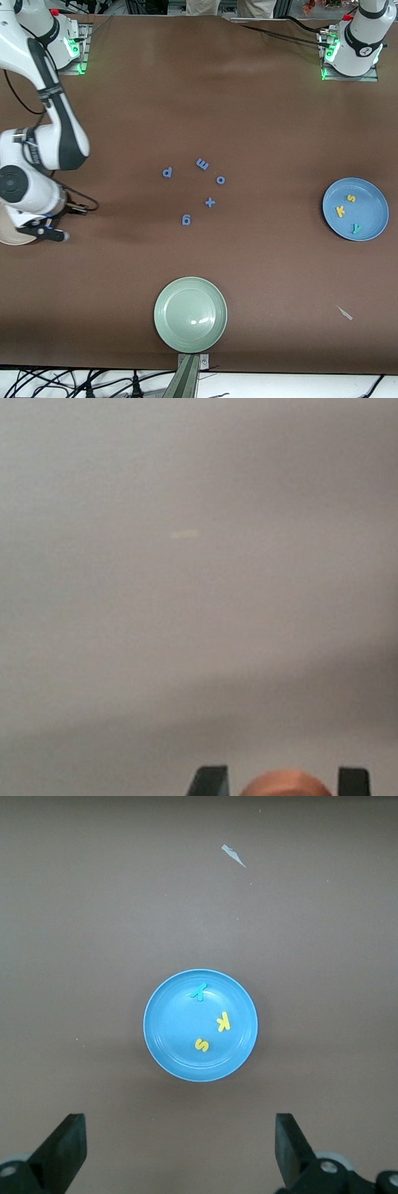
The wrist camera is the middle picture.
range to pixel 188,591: 21 cm.
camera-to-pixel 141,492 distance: 21 cm.
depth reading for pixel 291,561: 21 cm.
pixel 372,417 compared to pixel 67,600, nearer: Pixel 372,417.
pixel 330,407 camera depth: 19 cm.
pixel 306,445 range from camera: 20 cm.
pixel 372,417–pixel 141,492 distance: 7 cm.
